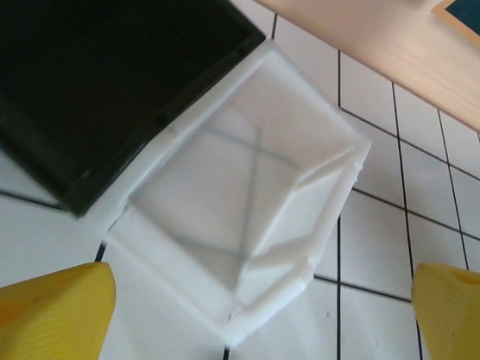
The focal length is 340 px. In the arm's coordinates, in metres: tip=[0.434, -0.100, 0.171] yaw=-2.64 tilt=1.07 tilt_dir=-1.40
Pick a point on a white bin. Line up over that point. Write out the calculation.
White bin: at (243, 180)
Going straight down, the gripper lands at: (130, 315)
Gap right in the image ≈ 0.074 m
Gap up in the image ≈ 0.110 m
Image right, in the arm's axes = (cos(yaw), sin(yaw)) = (cos(-2.64), sin(-2.64)) = (-0.877, -0.481)
Image up, in the arm's axes = (-sin(yaw), cos(yaw)) = (0.481, -0.877)
Move = gap right · image right + gap up · image up = 0.074 · (-0.877, -0.481) + 0.110 · (0.481, -0.877) = (-0.012, -0.132) m
New position = tip + move = (0.434, -0.100) + (-0.012, -0.132) = (0.422, -0.232) m
Distance to move = √((-0.012)² + (-0.132)²) = 0.133 m
Lined up before the move (within 0.02 m)? 0.133 ≥ 0.02, so no
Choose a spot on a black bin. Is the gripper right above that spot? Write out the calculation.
Black bin: at (156, 123)
Going straight down, the gripper lands at: (130, 315)
Gap right in the image ≈ -0.020 m, after correcting for the viewing angle (in raw pixels, the point is right of the landing spot)
Gap up in the image ≈ 0.092 m
Image right, in the arm's axes = (cos(yaw), sin(yaw)) = (cos(-2.64), sin(-2.64)) = (-0.877, -0.481)
Image up, in the arm's axes = (-sin(yaw), cos(yaw)) = (0.481, -0.877)
Move = gap right · image right + gap up · image up = -0.020 · (-0.877, -0.481) + 0.092 · (0.481, -0.877) = (0.062, -0.071) m
New position = tip + move = (0.434, -0.100) + (0.062, -0.071) = (0.496, -0.171) m
Distance to move = √(0.062² + (-0.071)²) = 0.094 m
Lined up (within 0.02 m)? 0.094 ≥ 0.02, so no
